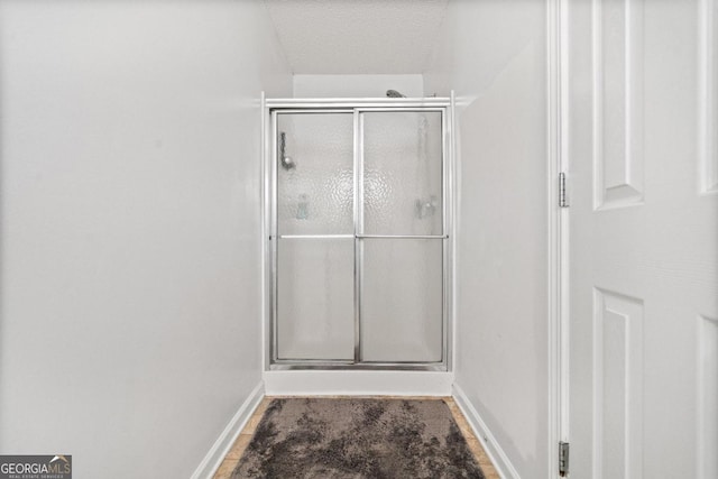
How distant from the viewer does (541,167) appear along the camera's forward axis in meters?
1.07

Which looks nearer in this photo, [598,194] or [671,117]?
[671,117]

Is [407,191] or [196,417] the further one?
[407,191]

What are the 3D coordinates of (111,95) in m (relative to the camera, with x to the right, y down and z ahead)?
(-0.60, -0.35, 0.84)

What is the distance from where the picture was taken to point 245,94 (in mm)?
1790

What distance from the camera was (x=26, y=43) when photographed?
0.65m

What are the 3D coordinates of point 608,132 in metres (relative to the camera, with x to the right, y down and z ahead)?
(0.57, -0.25, 0.80)

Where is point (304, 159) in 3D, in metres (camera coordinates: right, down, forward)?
(-0.34, -0.50, 2.21)

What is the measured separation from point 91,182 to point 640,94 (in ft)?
3.90

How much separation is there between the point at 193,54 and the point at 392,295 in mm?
1622

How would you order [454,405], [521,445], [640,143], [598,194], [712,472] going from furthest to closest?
[454,405]
[521,445]
[598,194]
[640,143]
[712,472]

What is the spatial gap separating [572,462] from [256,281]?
160cm

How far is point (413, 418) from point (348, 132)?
168 cm

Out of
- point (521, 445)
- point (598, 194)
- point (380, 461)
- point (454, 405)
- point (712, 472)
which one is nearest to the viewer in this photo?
point (712, 472)

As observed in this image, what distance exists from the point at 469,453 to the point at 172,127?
1.69 m

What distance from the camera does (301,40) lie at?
2.54m

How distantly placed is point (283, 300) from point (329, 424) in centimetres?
79

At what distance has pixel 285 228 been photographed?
2.20 meters

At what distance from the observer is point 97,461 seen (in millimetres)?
796

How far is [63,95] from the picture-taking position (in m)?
0.71

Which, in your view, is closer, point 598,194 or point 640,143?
point 640,143

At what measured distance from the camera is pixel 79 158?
2.46 feet

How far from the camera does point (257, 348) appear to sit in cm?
200
